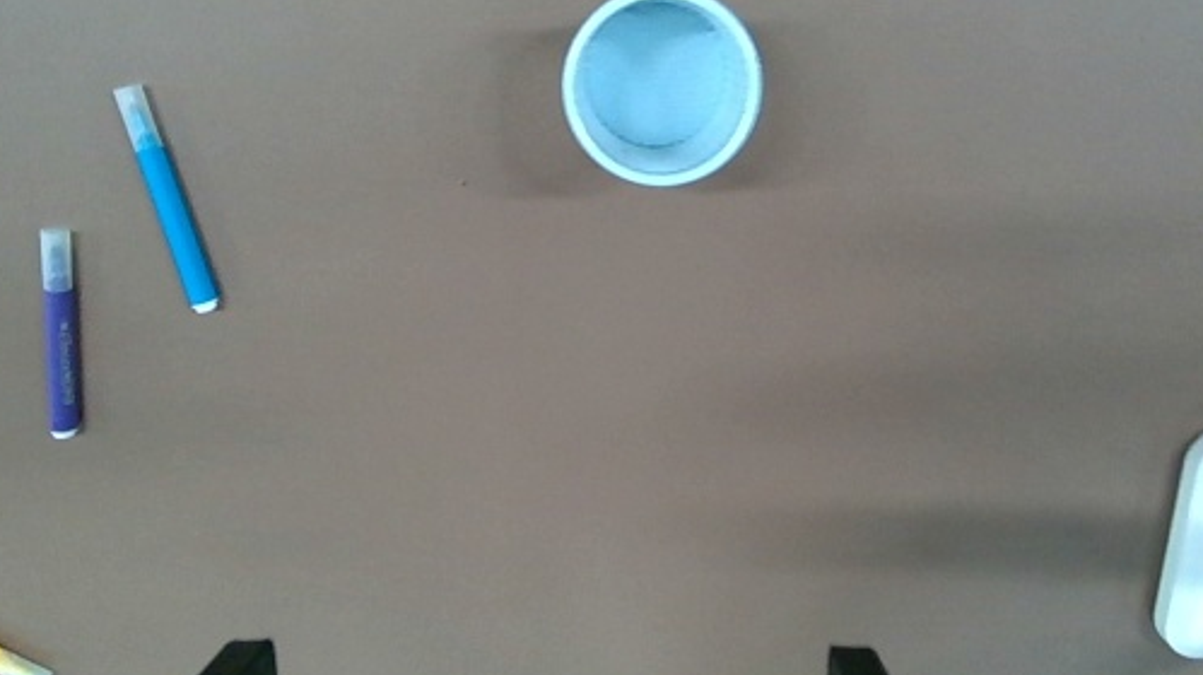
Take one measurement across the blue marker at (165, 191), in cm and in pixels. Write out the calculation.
True size ≈ 13.3 cm
Edges: (127, 87), (209, 311)
Size in the image = √((209 - 127)² + (311 - 87)²) = 239 px
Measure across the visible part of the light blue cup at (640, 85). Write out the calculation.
True size ≈ 9.1 cm
Edges: (562, 85), (760, 85)
Size in the image = 760 - 562 = 198 px
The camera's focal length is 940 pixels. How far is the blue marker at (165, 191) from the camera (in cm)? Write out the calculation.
Distance from the camera = focal length × true size / size in the image = 940 × 13.3 / 239 = 52.3 cm
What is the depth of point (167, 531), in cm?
60.8
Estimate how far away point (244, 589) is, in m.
0.62
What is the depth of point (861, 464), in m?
0.59
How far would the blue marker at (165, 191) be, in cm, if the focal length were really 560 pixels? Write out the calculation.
Distance from the camera = focal length × true size / size in the image = 560 × 13.3 / 239 = 31.2 cm
